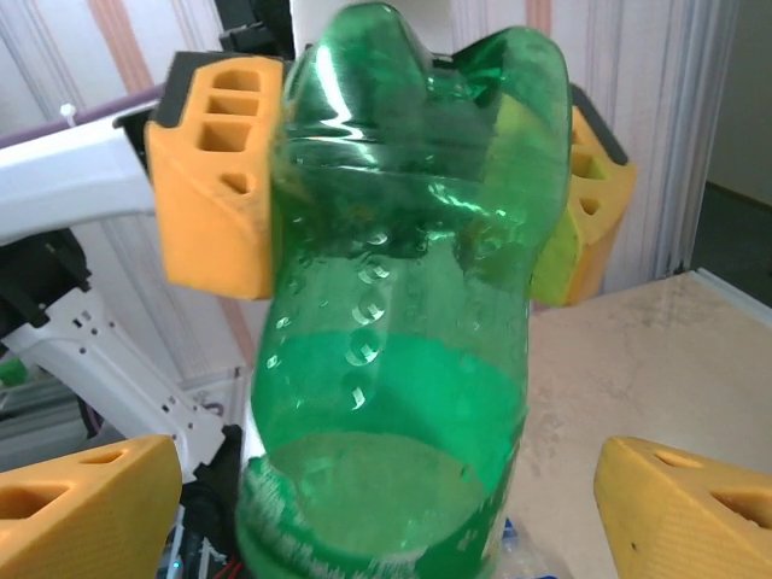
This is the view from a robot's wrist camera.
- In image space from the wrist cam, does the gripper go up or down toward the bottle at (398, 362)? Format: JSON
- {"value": "up"}
